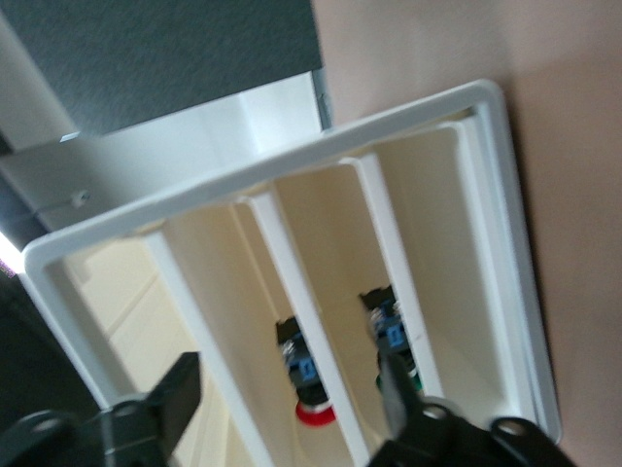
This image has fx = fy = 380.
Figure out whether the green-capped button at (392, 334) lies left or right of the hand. Right!
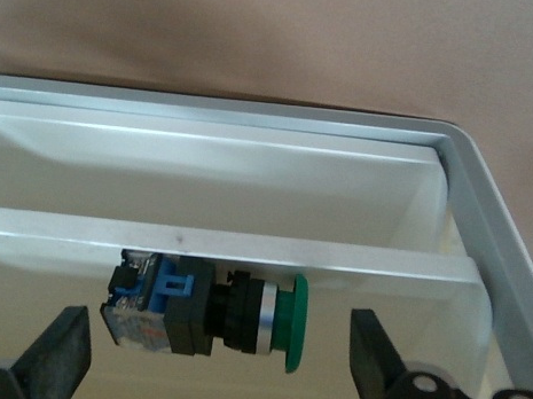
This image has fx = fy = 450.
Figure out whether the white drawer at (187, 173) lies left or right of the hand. Left!
